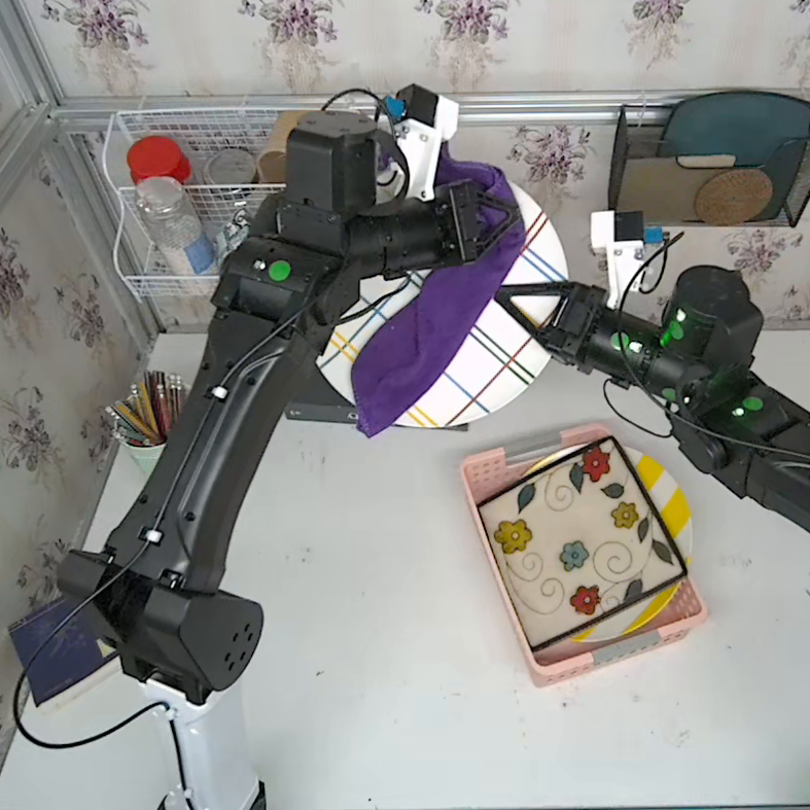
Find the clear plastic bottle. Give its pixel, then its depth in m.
(161, 199), 0.865 m
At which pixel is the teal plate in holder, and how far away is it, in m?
(759, 129), 0.941 m
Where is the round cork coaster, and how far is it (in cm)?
(726, 197), 99.0 cm
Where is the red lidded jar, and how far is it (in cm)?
(148, 155), 92.2 cm
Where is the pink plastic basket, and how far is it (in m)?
(501, 464), 0.985 m
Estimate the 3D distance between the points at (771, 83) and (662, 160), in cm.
18.6
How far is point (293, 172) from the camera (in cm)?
52.2
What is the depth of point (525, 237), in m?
0.694
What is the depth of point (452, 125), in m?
0.626
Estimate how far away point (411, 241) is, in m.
0.595
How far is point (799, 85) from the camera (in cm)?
97.4
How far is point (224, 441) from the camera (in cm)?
48.2
